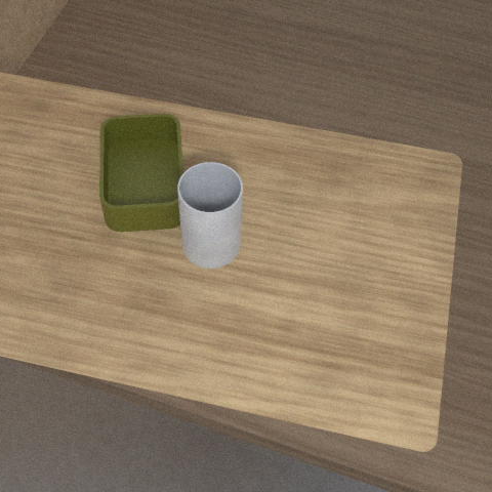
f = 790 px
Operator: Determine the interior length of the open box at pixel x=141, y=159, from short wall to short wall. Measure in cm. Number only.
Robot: 11.4
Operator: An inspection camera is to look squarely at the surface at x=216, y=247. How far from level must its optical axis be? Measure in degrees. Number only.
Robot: 0
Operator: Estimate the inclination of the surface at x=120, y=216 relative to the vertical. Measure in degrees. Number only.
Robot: 0
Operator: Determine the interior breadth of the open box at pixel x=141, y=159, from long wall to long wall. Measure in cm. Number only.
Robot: 7.6
